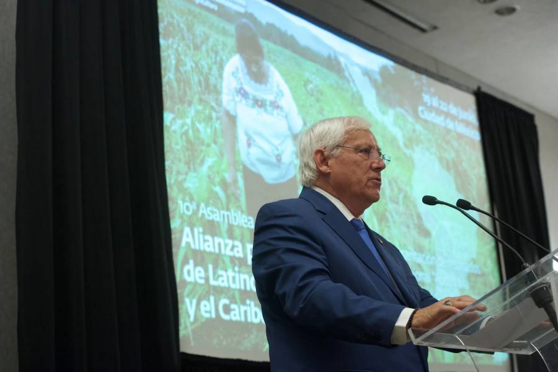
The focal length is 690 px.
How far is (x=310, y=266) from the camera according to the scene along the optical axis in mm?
1655

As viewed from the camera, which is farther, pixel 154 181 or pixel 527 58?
pixel 527 58

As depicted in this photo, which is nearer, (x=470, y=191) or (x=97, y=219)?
(x=97, y=219)

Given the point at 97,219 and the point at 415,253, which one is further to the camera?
the point at 415,253

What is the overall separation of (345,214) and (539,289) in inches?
27.4

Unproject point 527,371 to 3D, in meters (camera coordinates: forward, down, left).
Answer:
(5.72, 1.54, -2.06)

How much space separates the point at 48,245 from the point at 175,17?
161 cm

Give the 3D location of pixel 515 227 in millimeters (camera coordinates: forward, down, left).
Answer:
(6359, 380, -2181)

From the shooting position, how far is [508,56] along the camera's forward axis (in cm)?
662

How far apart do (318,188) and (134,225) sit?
1.44m

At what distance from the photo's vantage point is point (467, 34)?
20.1 feet

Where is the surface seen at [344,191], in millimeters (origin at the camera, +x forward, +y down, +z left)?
(2076, 18, -197)

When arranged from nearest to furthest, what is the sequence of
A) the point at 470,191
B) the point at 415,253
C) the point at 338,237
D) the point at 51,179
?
the point at 338,237, the point at 51,179, the point at 415,253, the point at 470,191

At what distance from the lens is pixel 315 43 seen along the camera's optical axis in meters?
4.71

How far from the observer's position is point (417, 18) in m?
5.79

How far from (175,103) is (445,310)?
8.24ft

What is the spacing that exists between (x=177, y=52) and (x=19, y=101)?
1.08m

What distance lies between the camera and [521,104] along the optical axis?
7.70 m

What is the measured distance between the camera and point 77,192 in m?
2.97

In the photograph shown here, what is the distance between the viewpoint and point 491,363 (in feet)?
17.9

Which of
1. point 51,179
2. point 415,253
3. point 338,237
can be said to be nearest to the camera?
point 338,237

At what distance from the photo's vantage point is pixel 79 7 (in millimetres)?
3402

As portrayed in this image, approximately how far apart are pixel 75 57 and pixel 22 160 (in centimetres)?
62
